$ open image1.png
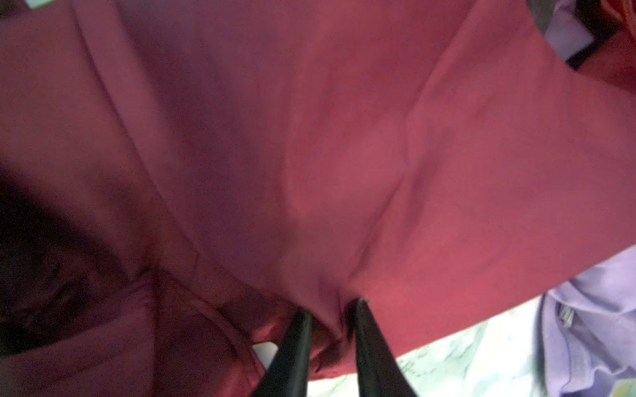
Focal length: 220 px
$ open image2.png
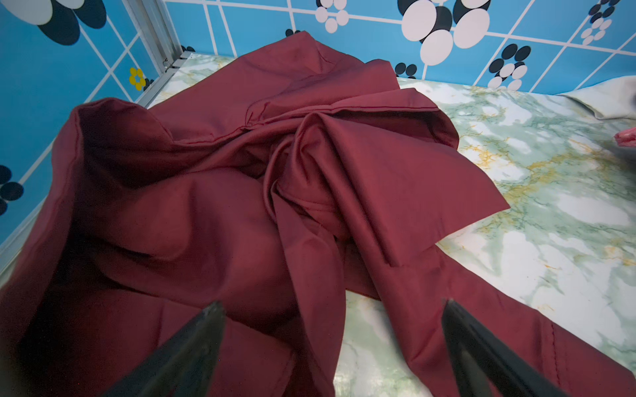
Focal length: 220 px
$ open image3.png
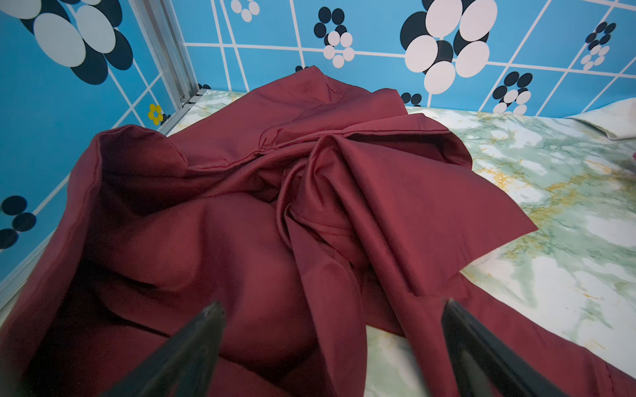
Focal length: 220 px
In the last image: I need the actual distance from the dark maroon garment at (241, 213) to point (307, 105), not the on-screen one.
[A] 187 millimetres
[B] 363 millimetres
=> [A]
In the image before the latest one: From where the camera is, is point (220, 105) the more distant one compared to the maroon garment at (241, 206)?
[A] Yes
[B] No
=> [A]
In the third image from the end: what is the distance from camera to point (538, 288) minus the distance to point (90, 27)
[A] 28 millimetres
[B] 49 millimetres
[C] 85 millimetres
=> [A]
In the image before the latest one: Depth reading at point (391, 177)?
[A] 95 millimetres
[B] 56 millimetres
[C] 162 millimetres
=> [C]
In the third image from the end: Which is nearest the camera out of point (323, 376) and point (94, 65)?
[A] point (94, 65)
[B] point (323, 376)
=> [A]
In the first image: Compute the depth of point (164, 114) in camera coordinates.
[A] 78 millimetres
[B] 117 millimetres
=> [A]
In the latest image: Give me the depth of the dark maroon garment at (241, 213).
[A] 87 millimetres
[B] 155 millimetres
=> [B]
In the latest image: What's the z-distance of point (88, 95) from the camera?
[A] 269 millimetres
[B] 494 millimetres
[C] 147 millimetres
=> [A]
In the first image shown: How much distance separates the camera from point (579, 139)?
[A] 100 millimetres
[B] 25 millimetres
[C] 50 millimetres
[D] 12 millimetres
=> [A]
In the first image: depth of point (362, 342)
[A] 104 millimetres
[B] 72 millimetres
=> [B]
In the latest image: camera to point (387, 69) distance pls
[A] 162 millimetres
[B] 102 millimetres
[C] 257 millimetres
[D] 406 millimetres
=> [D]
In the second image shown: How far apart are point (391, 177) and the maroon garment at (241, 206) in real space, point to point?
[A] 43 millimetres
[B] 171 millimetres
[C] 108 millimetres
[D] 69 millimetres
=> [C]
